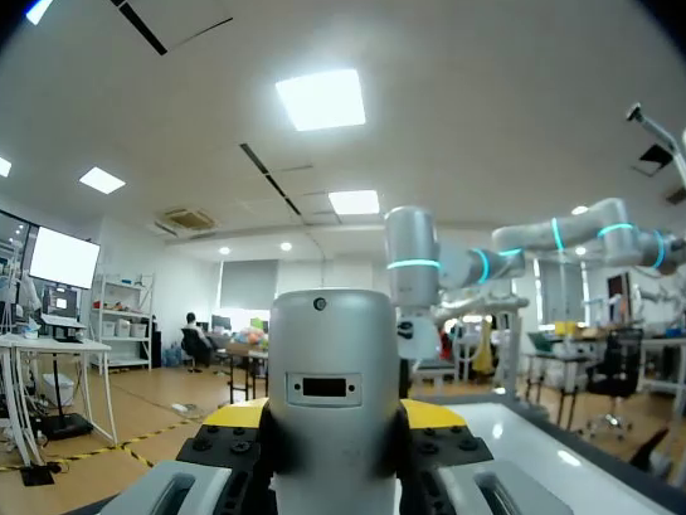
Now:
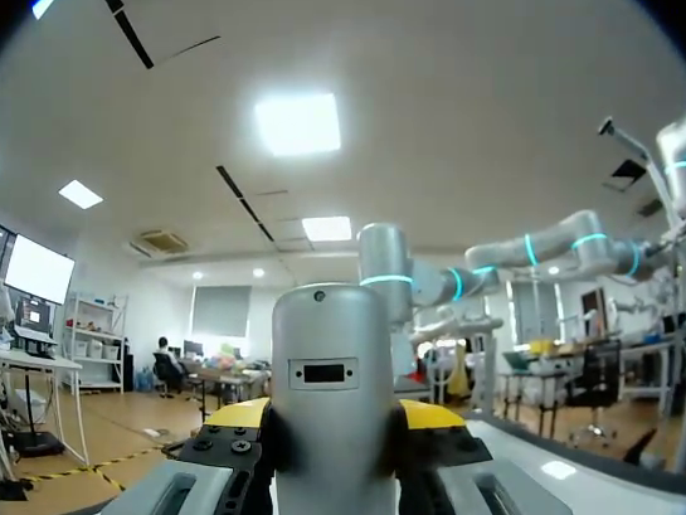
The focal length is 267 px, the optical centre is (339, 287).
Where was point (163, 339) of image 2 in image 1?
[190, 314]
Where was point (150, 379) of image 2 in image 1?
[178, 354]
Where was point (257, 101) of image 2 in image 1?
[277, 79]
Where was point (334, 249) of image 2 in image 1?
[362, 223]
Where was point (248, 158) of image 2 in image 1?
[271, 134]
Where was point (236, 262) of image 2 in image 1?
[262, 237]
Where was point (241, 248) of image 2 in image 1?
[267, 223]
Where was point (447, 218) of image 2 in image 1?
[475, 193]
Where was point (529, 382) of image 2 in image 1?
[552, 364]
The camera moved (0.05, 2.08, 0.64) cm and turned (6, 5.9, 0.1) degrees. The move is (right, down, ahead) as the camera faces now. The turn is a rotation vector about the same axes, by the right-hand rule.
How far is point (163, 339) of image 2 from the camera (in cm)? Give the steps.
Same point in image 1: (190, 314)
Lens distortion: too large to triangulate
Depth ≈ 441.8 cm
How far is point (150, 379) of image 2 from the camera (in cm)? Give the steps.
Same point in image 1: (178, 354)
Lens distortion: too large to triangulate
Depth ≈ 403.9 cm
